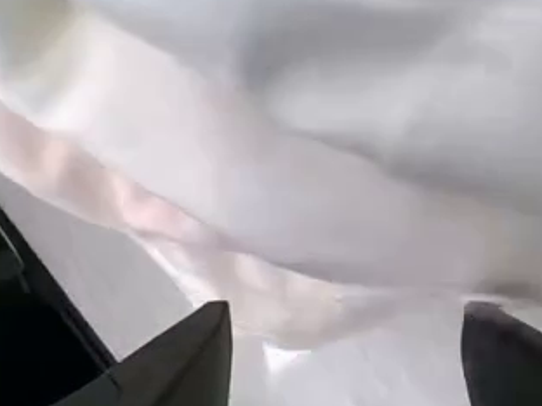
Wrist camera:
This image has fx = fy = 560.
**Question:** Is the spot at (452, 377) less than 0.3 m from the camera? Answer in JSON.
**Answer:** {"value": true}

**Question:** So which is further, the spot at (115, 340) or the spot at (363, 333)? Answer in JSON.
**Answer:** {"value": "spot at (115, 340)"}

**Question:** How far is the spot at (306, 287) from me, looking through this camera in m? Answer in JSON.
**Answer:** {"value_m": 0.228}

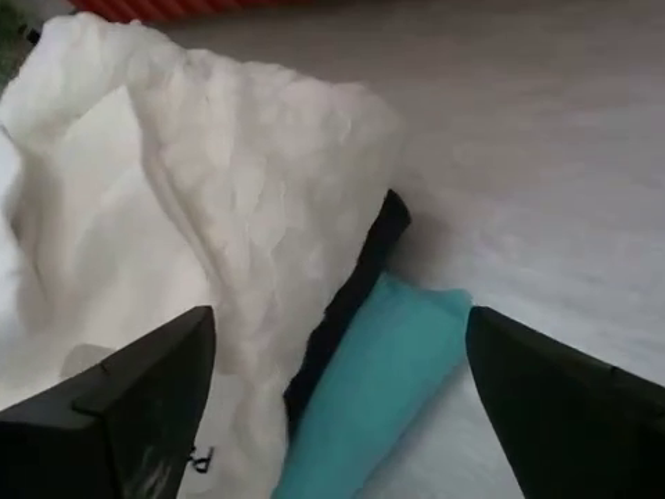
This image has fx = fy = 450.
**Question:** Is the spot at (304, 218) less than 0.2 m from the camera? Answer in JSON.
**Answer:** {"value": true}

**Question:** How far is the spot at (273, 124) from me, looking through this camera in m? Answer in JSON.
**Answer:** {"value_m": 0.158}

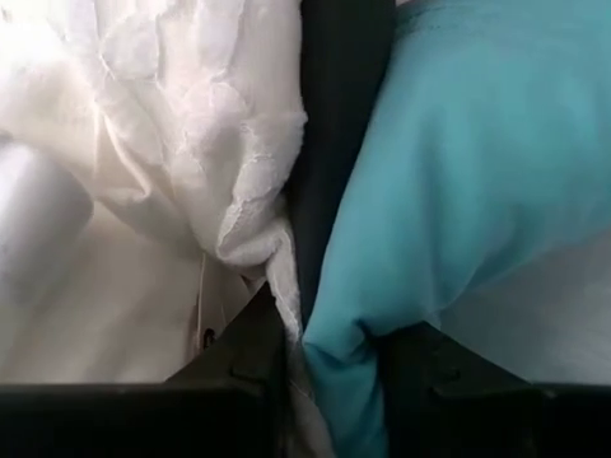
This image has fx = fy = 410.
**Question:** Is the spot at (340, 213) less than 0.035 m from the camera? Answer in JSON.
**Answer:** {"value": false}

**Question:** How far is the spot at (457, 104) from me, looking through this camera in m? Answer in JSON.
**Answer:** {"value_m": 0.088}

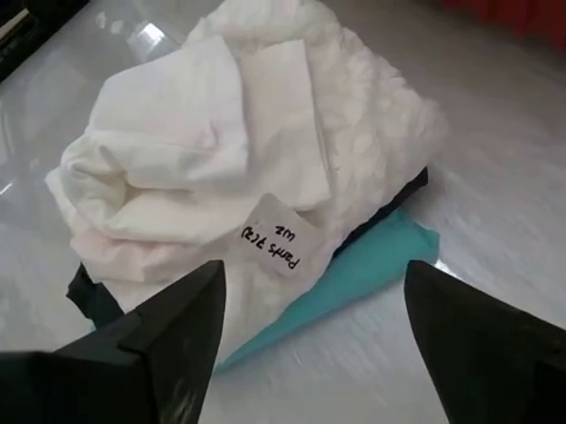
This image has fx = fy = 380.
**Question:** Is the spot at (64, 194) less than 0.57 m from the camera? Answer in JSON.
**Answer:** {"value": true}

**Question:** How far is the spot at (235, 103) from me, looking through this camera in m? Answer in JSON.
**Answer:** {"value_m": 0.222}

